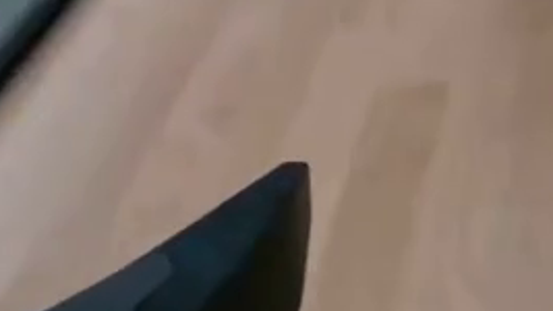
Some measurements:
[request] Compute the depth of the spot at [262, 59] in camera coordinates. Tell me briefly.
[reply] Estimated at 48.7cm.
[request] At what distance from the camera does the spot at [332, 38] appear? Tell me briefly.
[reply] Close to 47.6cm.
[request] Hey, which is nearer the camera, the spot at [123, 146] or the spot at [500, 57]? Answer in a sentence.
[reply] That's the spot at [500, 57].
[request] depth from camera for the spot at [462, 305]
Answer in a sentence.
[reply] It's 32.4cm away.
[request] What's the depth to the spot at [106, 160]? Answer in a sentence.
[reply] The camera is 47.3cm from the spot at [106, 160].
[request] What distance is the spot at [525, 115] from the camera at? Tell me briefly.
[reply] Estimated at 37.8cm.
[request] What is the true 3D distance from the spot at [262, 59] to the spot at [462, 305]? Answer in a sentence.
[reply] I get 23.9cm.
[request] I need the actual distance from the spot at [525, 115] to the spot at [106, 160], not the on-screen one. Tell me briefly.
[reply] Estimated: 27.4cm.
